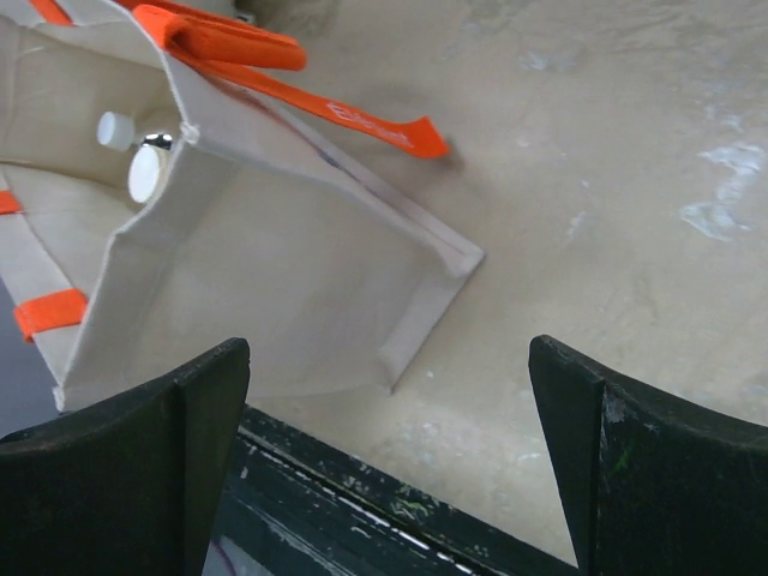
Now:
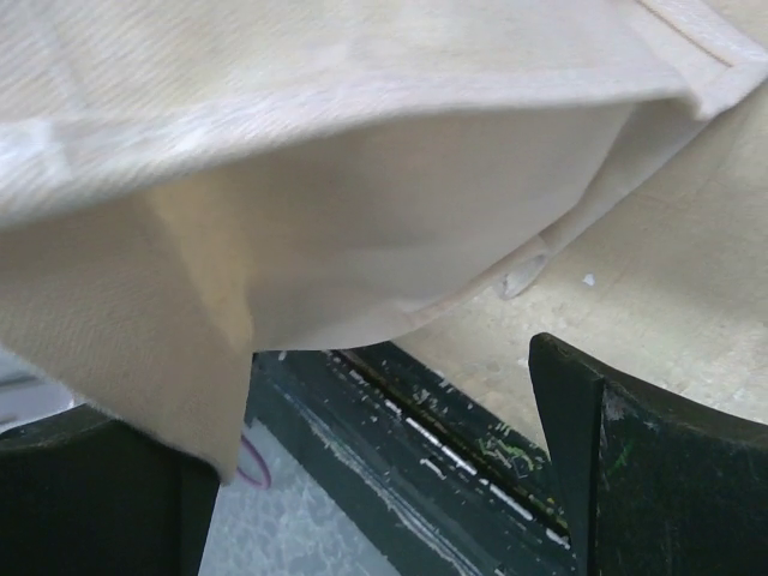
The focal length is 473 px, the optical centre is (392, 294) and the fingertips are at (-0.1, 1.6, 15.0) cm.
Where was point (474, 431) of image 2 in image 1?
[387, 498]
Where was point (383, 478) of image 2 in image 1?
[327, 553]
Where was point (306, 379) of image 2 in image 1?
[263, 489]
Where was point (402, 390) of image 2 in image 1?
[336, 480]
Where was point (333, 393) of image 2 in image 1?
[284, 494]
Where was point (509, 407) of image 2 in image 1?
[403, 469]
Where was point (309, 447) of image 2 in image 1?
[268, 545]
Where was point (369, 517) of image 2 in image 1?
out of view
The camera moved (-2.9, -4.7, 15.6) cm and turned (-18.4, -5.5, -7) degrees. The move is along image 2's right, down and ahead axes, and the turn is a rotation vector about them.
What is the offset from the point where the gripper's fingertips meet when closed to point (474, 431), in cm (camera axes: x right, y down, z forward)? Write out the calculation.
In image 1: (387, 498)
Lens distortion: small
With the camera's turn undone = (387, 498) rotated by (18.4, 5.5, 7) degrees = (417, 336)
Parallax in y = 336 - 431 = -95 px
Pixels from centre = 336 - 294 = 42 px
Depth = (focal length * move down - pixels from centre * move ahead) / parallax = (473 * (-4.7) - 42 * 15.6) / (-95) = (-2223.1 - 655.2) / (-95) = -2878.3 / (-95) = 30.3 cm
Right of the camera = (x - centre x) * depth / focal length = (474 - 392) * 30.3 / 473 = 5.3 cm
Down from the camera = (y - centre y) * depth / focal length = (431 - 294) * 30.3 / 473 = 8.8 cm
From the fingertips = (right, down, depth) - fingertips = (5.3, 8.8, 30.3) - (-0.1, 1.6, 15.0) = (5.4, 7.2, 15.3) cm
Between the fingers? no
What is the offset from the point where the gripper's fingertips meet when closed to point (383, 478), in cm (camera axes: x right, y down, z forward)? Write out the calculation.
In image 1: (327, 553)
Lens distortion: small
With the camera's turn undone = (327, 553) rotated by (18.4, 5.5, 7) degrees = (359, 373)
Parallax in y = 373 - 478 = -105 px
Pixels from centre = 373 - 294 = 79 px
Depth = (focal length * move down - pixels from centre * move ahead) / parallax = (473 * (-4.7) - 79 * 15.6) / (-105) = (-2223.1 - 1232.4) / (-105) = -3455.5 / (-105) = 32.9 cm
Right of the camera = (x - centre x) * depth / focal length = (383 - 392) * 32.9 / 473 = -0.6 cm
Down from the camera = (y - centre y) * depth / focal length = (478 - 294) * 32.9 / 473 = 12.8 cm
From the fingertips = (right, down, depth) - fingertips = (-0.6, 12.8, 32.9) - (-0.1, 1.6, 15.0) = (-0.5, 11.2, 17.9) cm
Between the fingers? no
